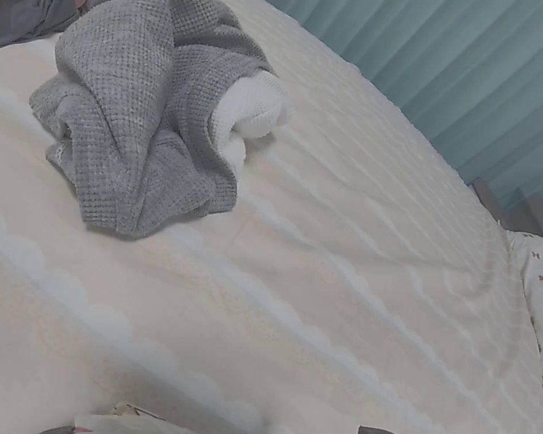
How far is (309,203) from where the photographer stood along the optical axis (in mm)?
293

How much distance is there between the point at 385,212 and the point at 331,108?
8.96 inches

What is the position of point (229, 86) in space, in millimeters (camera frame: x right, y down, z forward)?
(-24, -84, 189)

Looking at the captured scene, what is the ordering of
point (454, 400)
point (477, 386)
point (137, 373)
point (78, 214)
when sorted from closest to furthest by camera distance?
point (137, 373) < point (78, 214) < point (454, 400) < point (477, 386)

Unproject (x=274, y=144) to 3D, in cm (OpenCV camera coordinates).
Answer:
(0.4, -7.6, 32.3)

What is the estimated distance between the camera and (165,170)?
0.177 m

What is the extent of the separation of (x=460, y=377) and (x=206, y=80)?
392mm

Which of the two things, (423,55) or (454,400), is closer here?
(454,400)

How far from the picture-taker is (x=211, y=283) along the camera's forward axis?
0.176 meters

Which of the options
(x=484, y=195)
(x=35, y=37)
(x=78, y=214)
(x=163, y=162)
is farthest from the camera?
(x=484, y=195)

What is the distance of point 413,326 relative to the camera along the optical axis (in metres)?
0.285

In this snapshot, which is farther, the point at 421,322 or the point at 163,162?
the point at 421,322

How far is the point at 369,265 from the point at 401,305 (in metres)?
0.055

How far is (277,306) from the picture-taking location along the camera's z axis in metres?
0.196

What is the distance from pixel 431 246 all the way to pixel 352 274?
0.817 feet

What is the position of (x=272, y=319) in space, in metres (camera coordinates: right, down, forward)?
(0.001, 0.066, 0.187)

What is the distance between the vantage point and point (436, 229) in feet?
1.681

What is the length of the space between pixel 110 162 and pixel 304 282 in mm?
157

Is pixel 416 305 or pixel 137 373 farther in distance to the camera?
pixel 416 305

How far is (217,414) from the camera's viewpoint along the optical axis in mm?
129

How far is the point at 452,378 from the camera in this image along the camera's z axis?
28.6 cm

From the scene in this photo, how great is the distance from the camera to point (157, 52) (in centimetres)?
16.1

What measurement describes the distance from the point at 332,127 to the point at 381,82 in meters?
1.023
